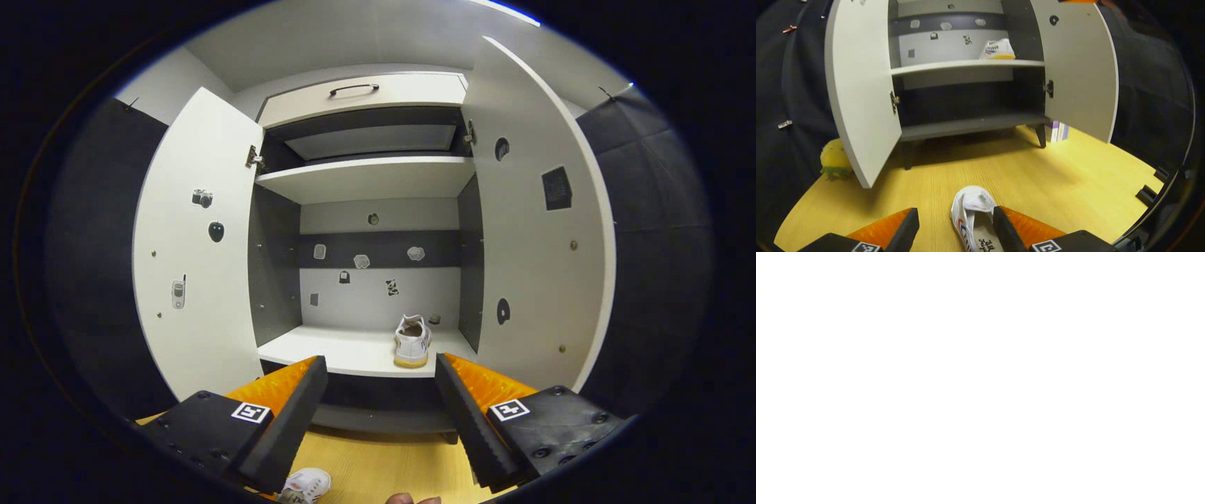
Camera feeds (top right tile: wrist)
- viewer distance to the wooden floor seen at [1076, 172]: 408 millimetres
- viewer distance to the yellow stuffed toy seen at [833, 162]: 355 millimetres
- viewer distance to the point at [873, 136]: 229 millimetres
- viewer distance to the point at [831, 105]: 129 millimetres
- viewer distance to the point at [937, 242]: 217 millimetres
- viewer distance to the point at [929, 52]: 603 millimetres
